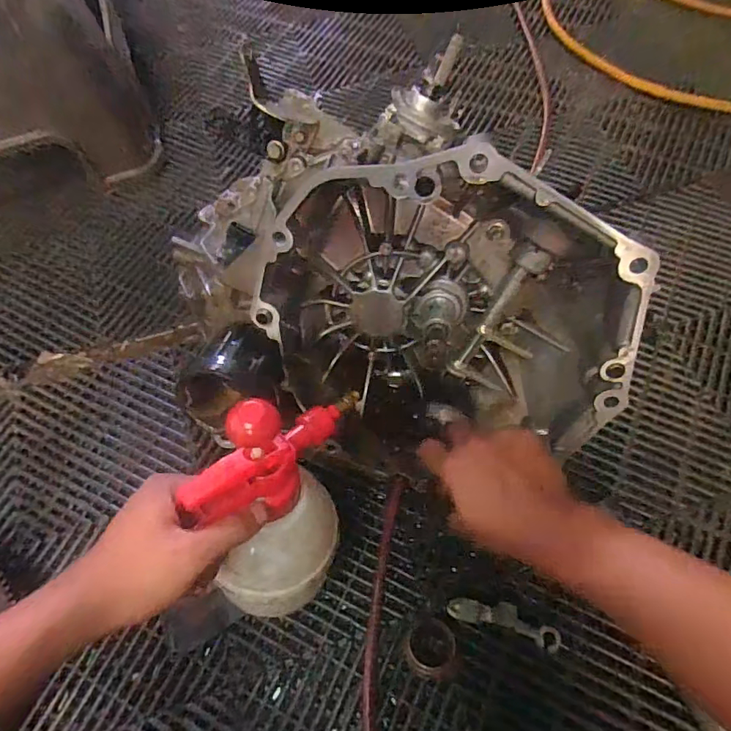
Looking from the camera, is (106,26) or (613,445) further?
(106,26)

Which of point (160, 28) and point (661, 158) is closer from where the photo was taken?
point (661, 158)

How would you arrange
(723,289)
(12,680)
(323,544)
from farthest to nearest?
1. (723,289)
2. (323,544)
3. (12,680)

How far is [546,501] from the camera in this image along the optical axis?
34.1 centimetres

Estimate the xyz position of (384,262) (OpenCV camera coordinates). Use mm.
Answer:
(18, -98, 479)

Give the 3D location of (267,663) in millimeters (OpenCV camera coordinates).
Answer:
(-96, 294, 496)

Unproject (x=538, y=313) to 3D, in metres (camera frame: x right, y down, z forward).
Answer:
(0.170, -0.051, 0.495)

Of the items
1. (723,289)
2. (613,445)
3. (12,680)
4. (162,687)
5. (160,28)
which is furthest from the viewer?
(160,28)

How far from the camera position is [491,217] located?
0.457 meters

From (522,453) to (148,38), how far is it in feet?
3.539

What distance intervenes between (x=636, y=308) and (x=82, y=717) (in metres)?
0.612

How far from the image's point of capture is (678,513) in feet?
1.795

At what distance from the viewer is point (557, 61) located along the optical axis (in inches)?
34.08

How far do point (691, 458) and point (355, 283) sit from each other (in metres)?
0.429

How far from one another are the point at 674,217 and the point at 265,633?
75.0 cm

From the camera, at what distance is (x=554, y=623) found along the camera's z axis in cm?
49.5

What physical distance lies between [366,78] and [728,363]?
0.710 m

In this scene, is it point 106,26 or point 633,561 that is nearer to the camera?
point 633,561

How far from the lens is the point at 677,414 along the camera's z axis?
599mm

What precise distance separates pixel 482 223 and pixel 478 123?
449 millimetres

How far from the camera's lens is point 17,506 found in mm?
569

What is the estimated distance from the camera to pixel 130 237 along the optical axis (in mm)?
730

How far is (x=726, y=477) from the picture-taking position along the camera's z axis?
549 mm
